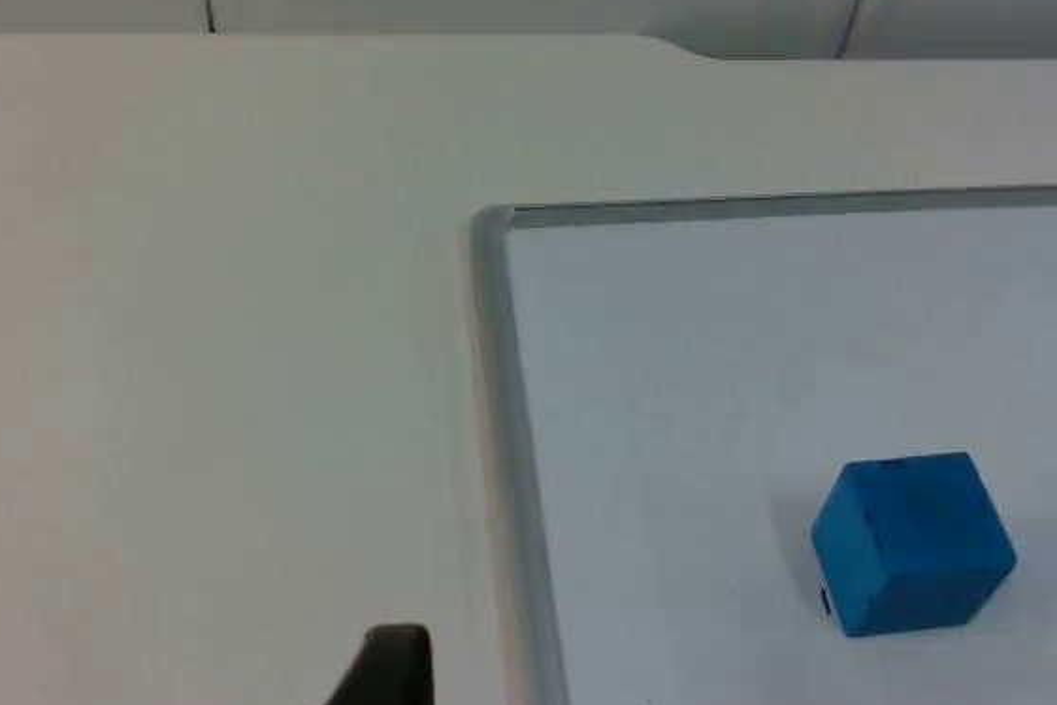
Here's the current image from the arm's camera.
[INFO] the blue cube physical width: 7cm
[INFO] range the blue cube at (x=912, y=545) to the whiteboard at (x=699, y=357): 15cm
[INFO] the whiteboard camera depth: 54cm
